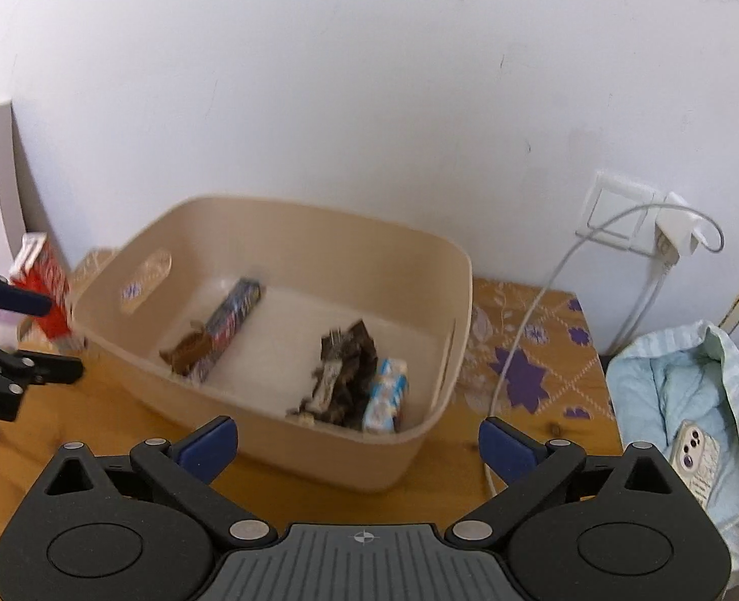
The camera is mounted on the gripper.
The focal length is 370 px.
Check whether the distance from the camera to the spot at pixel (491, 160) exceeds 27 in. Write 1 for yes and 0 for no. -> 0
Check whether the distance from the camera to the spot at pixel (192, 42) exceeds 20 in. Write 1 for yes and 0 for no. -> 0
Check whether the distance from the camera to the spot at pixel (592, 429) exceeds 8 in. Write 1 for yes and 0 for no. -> 1
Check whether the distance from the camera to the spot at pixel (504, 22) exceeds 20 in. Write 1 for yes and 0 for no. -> 0
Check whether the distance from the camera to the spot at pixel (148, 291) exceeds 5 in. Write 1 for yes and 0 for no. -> 1
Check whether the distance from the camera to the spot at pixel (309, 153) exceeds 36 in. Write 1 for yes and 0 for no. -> 0
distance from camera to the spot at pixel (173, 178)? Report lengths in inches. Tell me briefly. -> 16.1 in.
